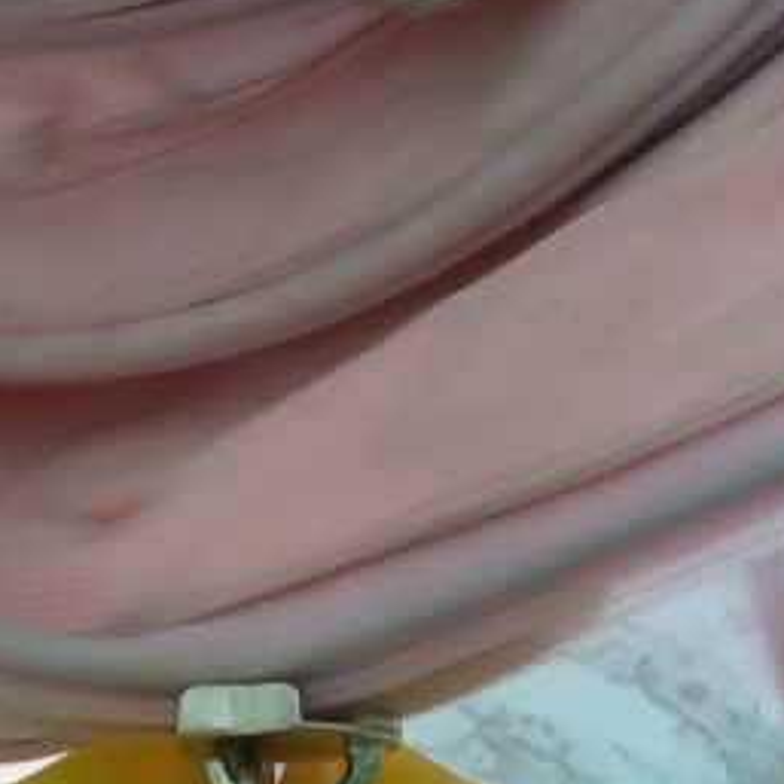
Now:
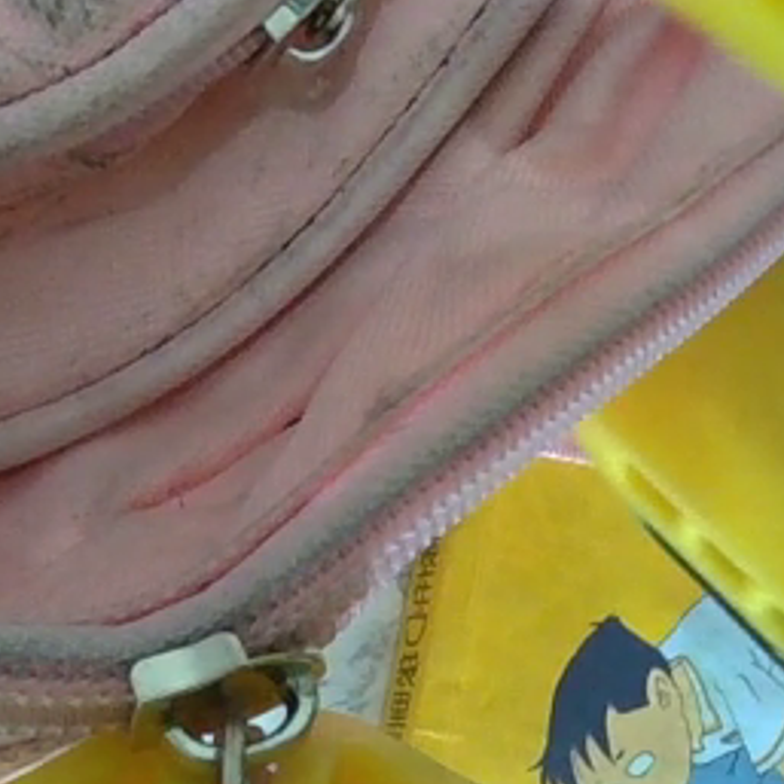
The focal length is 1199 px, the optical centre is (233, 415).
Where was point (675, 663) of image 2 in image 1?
out of view
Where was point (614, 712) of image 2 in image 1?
out of view
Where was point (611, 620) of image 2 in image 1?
out of view
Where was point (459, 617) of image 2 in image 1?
out of view
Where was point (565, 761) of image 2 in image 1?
out of view
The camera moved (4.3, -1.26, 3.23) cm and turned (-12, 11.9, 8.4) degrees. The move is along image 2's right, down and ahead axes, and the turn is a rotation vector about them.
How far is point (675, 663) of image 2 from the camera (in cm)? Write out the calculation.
Same point in image 1: out of view, so can't triangulate
Depth ≈ 23.4 cm
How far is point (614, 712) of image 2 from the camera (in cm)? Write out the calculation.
Same point in image 1: out of view, so can't triangulate
Depth ≈ 23.0 cm
